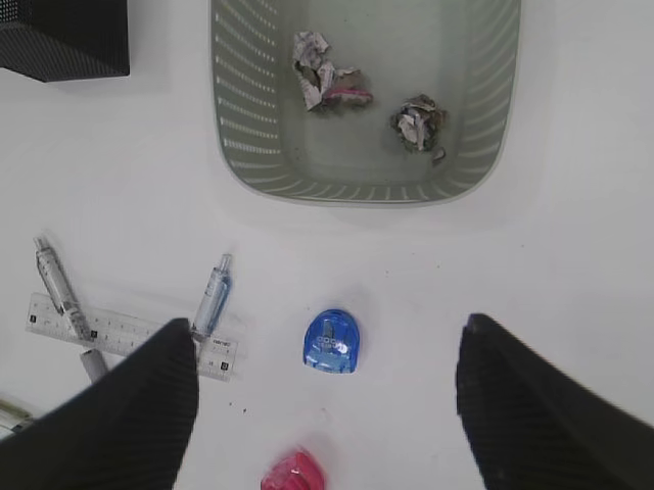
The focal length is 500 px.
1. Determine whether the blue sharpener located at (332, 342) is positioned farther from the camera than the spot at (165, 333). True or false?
True.
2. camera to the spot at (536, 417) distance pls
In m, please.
0.080 m.
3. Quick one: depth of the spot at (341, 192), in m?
0.311 m.
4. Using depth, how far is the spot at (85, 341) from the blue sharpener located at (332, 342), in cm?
18.6 cm.
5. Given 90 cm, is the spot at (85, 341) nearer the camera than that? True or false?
True.
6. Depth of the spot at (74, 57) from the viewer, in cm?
32.7 cm.
